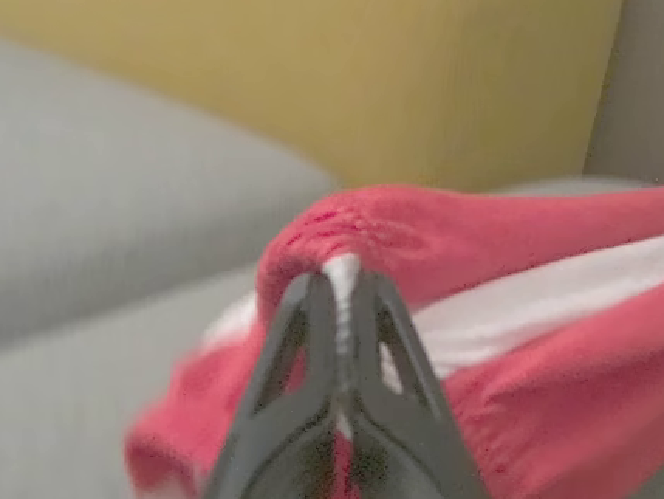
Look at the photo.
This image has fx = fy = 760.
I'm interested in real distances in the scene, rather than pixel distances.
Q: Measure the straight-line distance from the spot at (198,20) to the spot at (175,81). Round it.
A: ~9 cm.
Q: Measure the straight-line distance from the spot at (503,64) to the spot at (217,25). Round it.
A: ~34 cm.
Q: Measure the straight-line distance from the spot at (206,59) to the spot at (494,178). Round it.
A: ~37 cm.
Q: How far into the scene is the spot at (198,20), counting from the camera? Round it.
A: ~88 cm.
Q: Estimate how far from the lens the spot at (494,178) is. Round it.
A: ~75 cm.
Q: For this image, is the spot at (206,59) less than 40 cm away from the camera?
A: No.
